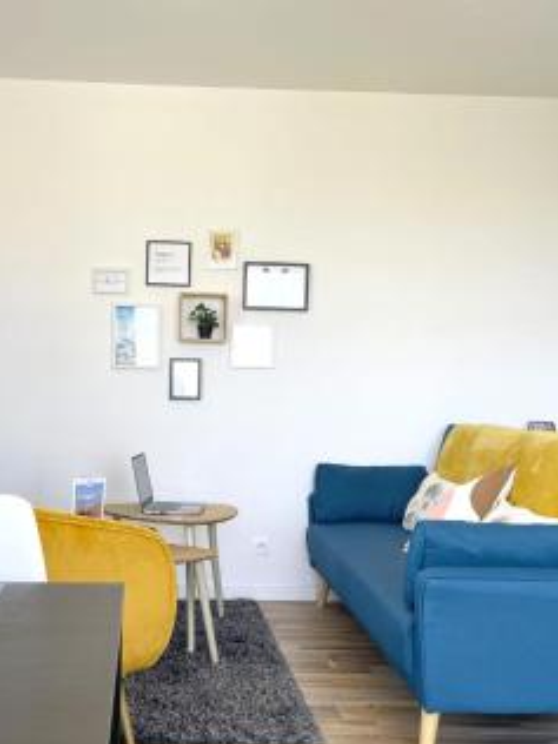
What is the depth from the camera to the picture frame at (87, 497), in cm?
378.8
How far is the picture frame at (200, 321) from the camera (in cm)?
453.1
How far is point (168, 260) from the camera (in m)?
4.551
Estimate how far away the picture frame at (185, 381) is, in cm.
454.7
